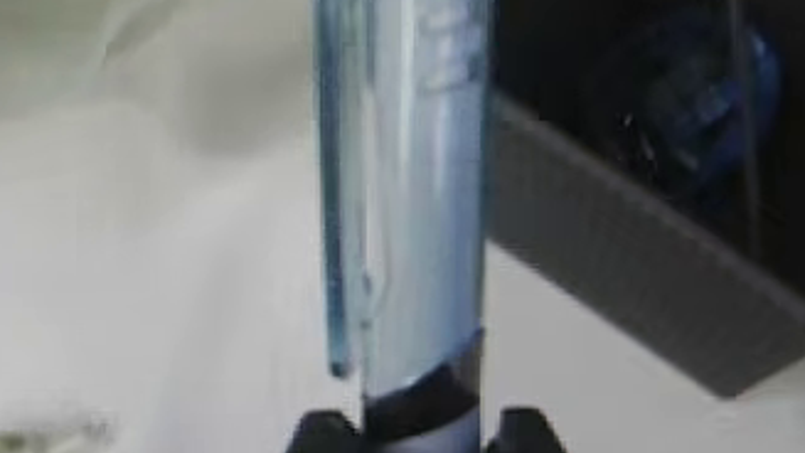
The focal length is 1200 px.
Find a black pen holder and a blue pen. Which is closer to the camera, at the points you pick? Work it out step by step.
Black pen holder: at (619, 227), depth ≈ 20.0 cm
Blue pen: at (414, 141), depth ≈ 10.4 cm
Compare the depths: 10.4 < 20.0
Closer to the camera: blue pen
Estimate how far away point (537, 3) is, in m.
0.203
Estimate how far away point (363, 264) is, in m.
0.108
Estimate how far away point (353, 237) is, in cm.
10.9
